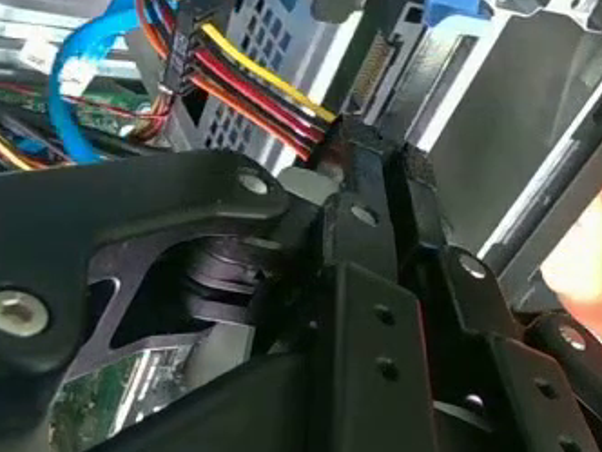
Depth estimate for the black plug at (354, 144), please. 14.9cm
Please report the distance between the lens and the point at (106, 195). 9.6cm
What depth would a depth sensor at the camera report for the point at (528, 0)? 17.9cm
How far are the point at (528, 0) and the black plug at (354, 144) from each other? 6.9cm
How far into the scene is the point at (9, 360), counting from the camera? 6.9cm
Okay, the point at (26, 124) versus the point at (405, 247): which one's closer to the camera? the point at (405, 247)
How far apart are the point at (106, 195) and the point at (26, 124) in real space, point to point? 18.1cm
